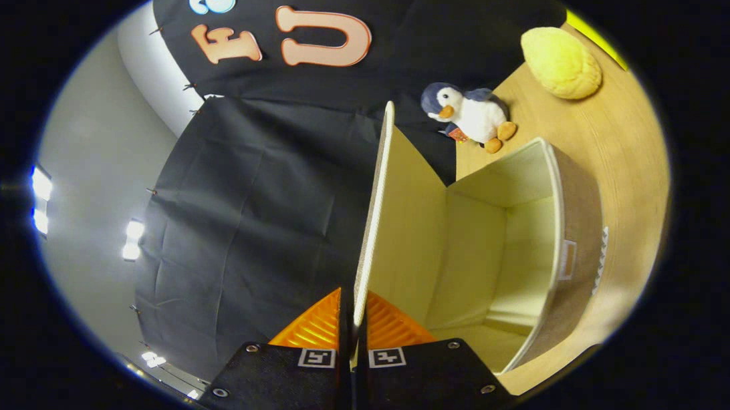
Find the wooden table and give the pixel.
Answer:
[621,144]

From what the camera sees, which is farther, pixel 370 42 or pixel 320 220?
pixel 320 220

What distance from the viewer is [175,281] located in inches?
29.21

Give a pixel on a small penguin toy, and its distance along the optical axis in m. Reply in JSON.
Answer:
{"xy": [470, 114], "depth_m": 0.419}

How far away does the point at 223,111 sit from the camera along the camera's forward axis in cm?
105.1

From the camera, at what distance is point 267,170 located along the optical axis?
978 millimetres

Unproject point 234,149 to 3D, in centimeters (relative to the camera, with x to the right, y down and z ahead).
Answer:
(-70.4, -34.7, 100.9)

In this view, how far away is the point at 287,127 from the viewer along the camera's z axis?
1018 mm

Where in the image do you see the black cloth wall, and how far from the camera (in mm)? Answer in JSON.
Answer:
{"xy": [253, 204], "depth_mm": 923}

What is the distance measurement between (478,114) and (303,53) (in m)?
0.664

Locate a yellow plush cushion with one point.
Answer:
[561,63]

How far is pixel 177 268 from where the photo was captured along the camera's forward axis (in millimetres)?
769

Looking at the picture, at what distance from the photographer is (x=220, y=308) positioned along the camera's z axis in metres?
0.743

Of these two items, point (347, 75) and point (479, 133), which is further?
point (347, 75)

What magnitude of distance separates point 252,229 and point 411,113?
94.0 centimetres

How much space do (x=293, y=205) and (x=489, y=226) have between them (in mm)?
804

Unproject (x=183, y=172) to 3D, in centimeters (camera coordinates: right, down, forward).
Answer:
(-105.2, -21.0, 94.4)

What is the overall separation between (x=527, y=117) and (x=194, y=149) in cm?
153.9

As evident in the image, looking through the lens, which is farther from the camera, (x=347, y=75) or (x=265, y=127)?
(x=265, y=127)

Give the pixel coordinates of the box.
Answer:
(561,244)

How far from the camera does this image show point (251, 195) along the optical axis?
938 mm

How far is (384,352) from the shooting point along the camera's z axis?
0.222 feet
